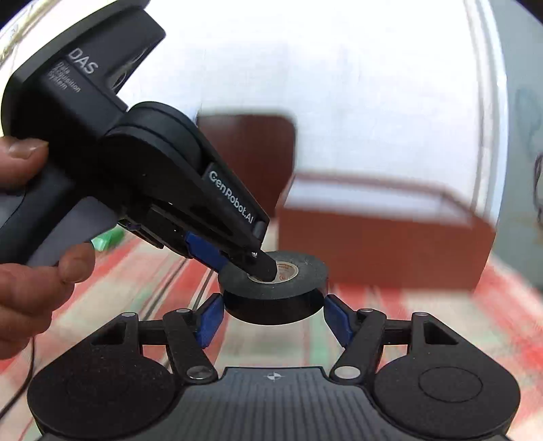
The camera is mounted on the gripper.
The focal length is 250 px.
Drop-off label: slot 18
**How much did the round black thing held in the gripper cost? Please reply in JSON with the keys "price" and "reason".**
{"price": null, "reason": "The photo shows no price, so I can't tell what it cost."}

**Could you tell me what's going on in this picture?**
A person's hand is holding a black gripping device, which has a round black object in its jaws above a table with a striped cloth. A brown box with a pale interior sits further back on the table, and a brown chair back stands behind it.

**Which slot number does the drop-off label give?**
The drop-off label gives slot 18.

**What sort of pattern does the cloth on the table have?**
It has a striped pattern in red, white and pale green.

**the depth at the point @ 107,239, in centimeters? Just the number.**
37.6

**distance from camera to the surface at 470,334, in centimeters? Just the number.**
20.2

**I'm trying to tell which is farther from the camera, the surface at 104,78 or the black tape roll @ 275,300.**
black tape roll @ 275,300

